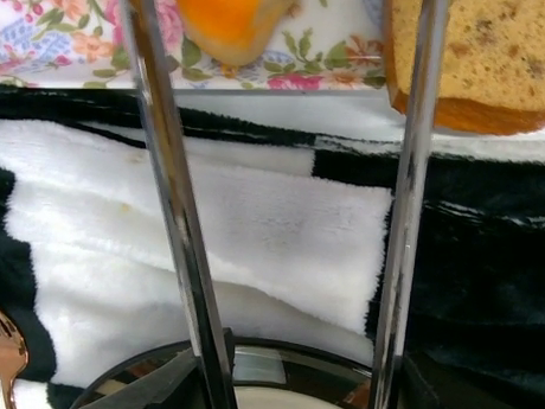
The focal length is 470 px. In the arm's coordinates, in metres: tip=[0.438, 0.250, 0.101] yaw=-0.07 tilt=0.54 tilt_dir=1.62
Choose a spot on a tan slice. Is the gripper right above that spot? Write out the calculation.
Tan slice: at (533, 42)
Spot straight below the gripper: (316, 291)
Error right in the image ≈ 0.068 m
Error up in the image ≈ 0.087 m
Image right, in the arm's axes = (cos(yaw), sin(yaw)) = (cos(-0.07), sin(-0.07)) = (0.998, -0.070)
Image up, in the arm's axes = (-sin(yaw), cos(yaw)) = (0.070, 0.998)
Move = error right × image right + error up × image up = 0.068 × (0.998, -0.070) + 0.087 × (0.070, 0.998) = (0.074, 0.082) m
Goal = tip + move = (0.438, 0.250) + (0.074, 0.082) = (0.512, 0.332) m
Distance to move = √(0.074² + 0.082²) = 0.110 m
Lined up (within 0.02 m)? 0.110 ≥ 0.02, so no
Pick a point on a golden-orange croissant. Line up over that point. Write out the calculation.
Golden-orange croissant: at (231, 14)
Spot straight below the gripper: (316, 291)
Error right in the image ≈ -0.024 m
Error up in the image ≈ 0.097 m
Image right, in the arm's axes = (cos(yaw), sin(yaw)) = (cos(-0.07), sin(-0.07)) = (0.998, -0.070)
Image up, in the arm's axes = (-sin(yaw), cos(yaw)) = (0.070, 0.998)
Move = error right × image right + error up × image up = -0.024 × (0.998, -0.070) + 0.097 × (0.070, 0.998) = (-0.017, 0.098) m
Goal = tip + move = (0.438, 0.250) + (-0.017, 0.098) = (0.421, 0.348) m
Distance to move = √((-0.017)² + 0.098²) = 0.099 m
Lined up before the move (within 0.02 m)? 0.099 ≥ 0.02, so no
